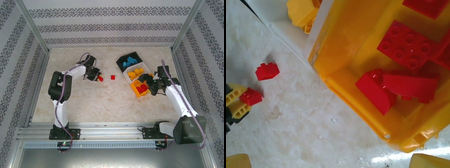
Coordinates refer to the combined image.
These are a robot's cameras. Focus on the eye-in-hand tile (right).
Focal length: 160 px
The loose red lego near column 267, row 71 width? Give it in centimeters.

4.4 cm

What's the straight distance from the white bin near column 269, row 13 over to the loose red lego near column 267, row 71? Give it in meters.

0.111 m

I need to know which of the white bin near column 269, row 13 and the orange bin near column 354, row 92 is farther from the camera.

The white bin

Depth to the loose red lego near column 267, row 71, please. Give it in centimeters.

30.4 cm

